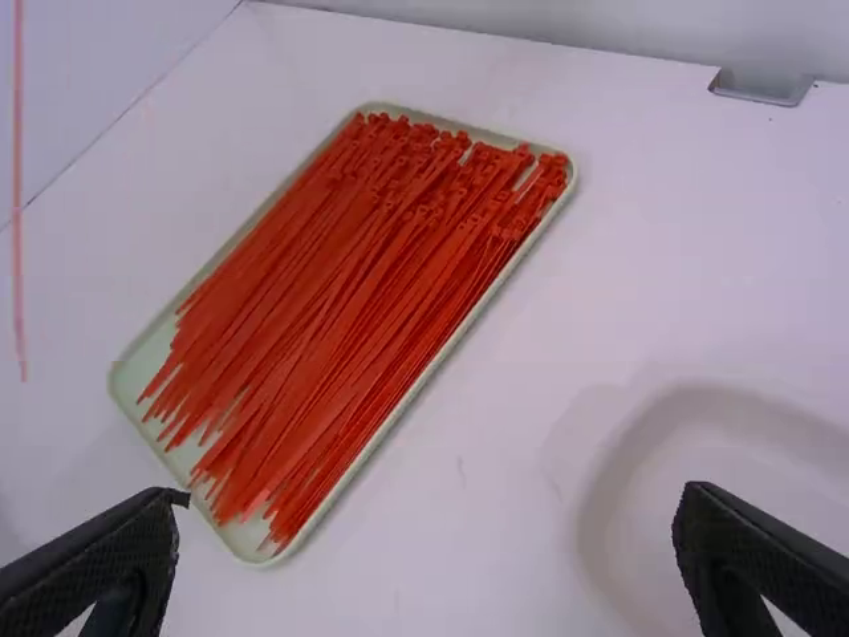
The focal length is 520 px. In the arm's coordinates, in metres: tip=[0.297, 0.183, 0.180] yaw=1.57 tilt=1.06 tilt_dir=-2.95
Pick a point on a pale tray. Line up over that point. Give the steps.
Pale tray: pixel (134, 377)
Going straight down, the gripper lands at: (567, 606)
Gap right in the picture ~ -0.343 m
Gap up in the picture ~ 0.187 m
Picture right, in the arm's axes = (cos(yaw), sin(yaw)) = (cos(1.57), sin(1.57)) = (0.001, 1.000)
Picture up, in the arm's axes = (-sin(yaw), cos(yaw)) = (-1.000, 0.001)
Move = gap right * picture right + gap up * picture up = -0.343 * (0.001, 1.000) + 0.187 * (-1.000, 0.001) = (-0.187, -0.343) m
New position = tip + move = (0.297, 0.183) + (-0.187, -0.343) = (0.110, -0.160) m
Distance to move = sqrt((-0.187)**2 + (-0.343)**2) = 0.391 m
Lined up already (within 0.02 m)? 0.391 >= 0.02, so no
